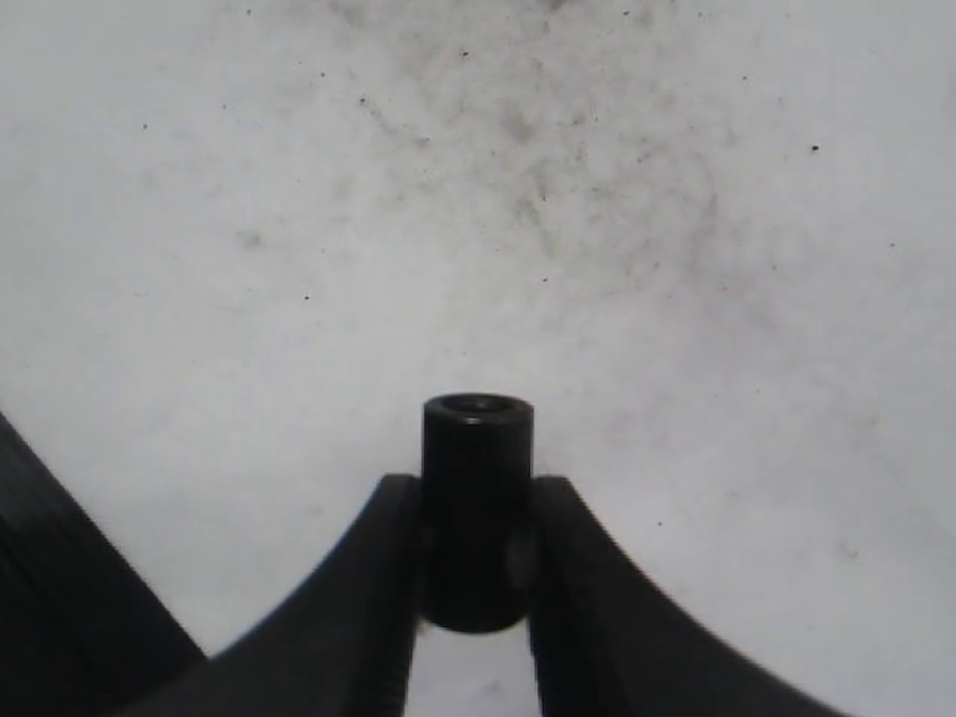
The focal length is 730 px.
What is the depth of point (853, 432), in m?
0.365
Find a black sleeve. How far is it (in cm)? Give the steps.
Pixel: (475, 450)
Edges: (476, 393), (478, 632)
Apparent size = √((478 − 476)² + (632 − 393)²) = 239 px
Actual size ≈ 3.6 cm
Depth = focal length × actual size / apparent size = 730 × 3.6 / 239 = 11.0 cm
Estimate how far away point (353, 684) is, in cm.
6.4
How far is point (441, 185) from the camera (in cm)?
34.0
